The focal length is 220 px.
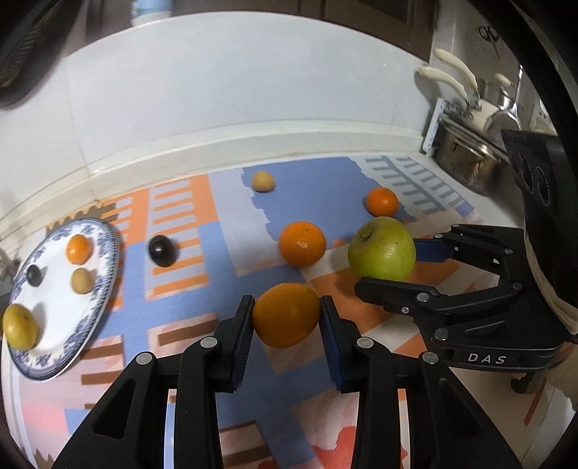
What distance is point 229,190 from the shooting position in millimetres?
273

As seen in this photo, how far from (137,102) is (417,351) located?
1.388ft

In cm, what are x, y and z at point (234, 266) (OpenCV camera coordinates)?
(-4.6, 1.9, 19.4)

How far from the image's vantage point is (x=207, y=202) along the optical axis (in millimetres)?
255

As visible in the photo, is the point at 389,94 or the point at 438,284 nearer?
the point at 438,284

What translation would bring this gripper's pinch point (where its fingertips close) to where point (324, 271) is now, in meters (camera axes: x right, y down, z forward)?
(0.035, -0.011, 0.067)

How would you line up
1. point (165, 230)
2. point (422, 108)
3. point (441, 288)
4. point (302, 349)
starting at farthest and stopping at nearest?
point (422, 108) > point (165, 230) > point (441, 288) > point (302, 349)

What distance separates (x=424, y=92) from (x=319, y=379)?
1.965 ft

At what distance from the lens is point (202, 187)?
274mm

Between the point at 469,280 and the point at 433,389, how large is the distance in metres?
0.228

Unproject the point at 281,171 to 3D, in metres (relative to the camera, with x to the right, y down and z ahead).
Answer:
(-0.007, -0.107, 0.311)

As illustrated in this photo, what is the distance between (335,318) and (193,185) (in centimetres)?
25.8

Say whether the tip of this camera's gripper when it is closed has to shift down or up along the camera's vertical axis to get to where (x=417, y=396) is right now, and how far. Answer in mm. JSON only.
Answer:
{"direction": "down", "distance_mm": 18}

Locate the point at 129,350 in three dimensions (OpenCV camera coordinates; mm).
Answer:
(-124, 83, 128)

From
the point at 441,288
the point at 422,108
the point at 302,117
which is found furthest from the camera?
the point at 422,108

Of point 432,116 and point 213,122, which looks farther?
point 432,116

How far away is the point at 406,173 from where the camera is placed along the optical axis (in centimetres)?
36.3

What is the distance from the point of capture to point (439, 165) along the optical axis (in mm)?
438

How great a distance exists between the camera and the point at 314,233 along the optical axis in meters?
0.184

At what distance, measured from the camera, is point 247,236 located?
221 mm

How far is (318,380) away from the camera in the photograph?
13.1 centimetres

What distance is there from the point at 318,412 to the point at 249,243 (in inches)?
6.31

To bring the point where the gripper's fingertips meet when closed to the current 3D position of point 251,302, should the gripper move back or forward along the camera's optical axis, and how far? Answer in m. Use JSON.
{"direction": "back", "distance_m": 0.018}

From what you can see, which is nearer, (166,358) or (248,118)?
(166,358)

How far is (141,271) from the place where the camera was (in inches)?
7.09

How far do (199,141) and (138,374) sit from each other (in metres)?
0.317

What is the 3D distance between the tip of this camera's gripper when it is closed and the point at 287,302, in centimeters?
2.8
